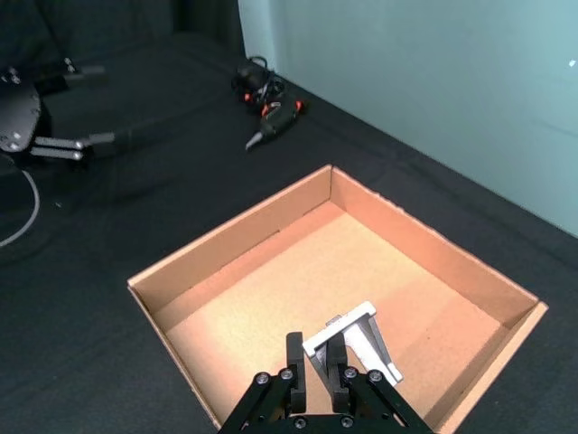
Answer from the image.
Could you estimate how far the spot at pixel (110, 336) is from the camera (cm)? Use a full sentence. Measured from the camera, the spot at pixel (110, 336) is 26.3cm away.
At which pixel can you see the box floor, and how far away, in cm? Not visible? Then just say 'None'. (271, 307), 27.5cm
Compute the norm of the vector from the spot at pixel (403, 44) to the spot at pixel (533, 361). Use cm. Use a full sentence. Measured point to point, the spot at pixel (403, 44) and the spot at pixel (533, 361) are 61.1cm apart.
